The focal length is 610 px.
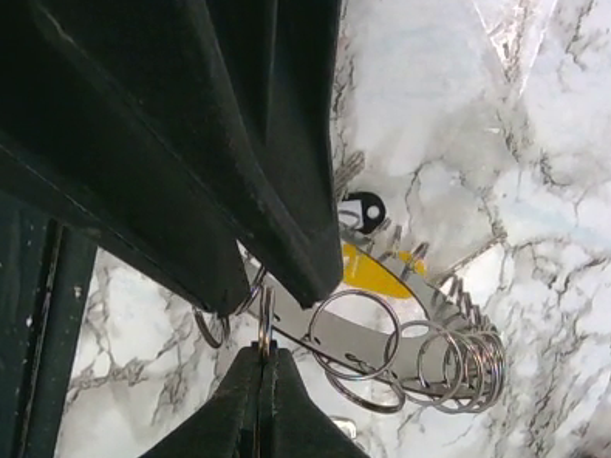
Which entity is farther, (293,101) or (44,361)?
(44,361)

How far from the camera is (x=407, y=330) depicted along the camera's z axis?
311 millimetres

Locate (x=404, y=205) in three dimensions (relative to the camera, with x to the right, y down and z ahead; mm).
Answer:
(48, -11, 301)

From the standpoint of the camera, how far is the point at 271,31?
0.081 m

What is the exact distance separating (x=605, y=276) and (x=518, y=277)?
0.040 m

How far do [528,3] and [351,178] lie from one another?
0.109 metres

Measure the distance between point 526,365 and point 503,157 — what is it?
4.22 inches

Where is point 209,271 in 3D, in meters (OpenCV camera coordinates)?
(-0.017, 0.008, 0.109)

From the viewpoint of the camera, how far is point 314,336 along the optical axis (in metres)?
0.318

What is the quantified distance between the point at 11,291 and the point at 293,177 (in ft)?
1.001

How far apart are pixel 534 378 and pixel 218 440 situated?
262 mm

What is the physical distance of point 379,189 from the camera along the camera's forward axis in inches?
11.85

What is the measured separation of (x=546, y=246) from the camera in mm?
295

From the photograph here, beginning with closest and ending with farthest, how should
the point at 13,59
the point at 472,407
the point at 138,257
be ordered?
the point at 13,59 < the point at 138,257 < the point at 472,407

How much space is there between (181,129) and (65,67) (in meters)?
0.024

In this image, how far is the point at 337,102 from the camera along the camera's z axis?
0.971 ft

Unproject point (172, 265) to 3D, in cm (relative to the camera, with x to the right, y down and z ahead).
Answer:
(-2.2, 0.6, 9.9)

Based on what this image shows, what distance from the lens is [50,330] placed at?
34.7cm

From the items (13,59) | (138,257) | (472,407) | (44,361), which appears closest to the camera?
(13,59)

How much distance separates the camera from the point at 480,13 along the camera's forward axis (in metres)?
0.279

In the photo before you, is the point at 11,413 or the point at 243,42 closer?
the point at 243,42

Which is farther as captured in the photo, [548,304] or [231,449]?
[548,304]

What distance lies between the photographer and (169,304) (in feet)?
1.079
